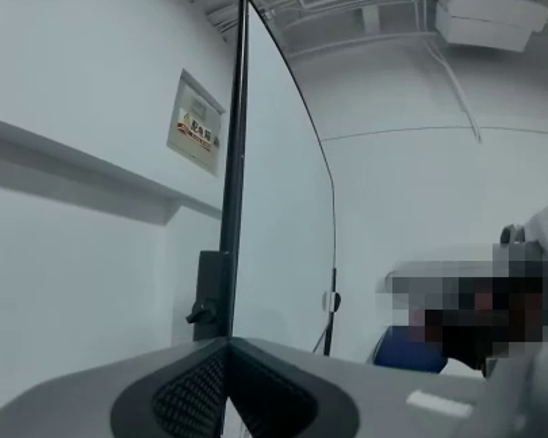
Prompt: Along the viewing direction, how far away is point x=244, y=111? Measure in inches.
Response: 9.5 inches

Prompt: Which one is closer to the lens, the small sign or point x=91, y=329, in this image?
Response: point x=91, y=329

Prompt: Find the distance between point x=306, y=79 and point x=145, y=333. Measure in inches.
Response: 91.8 inches

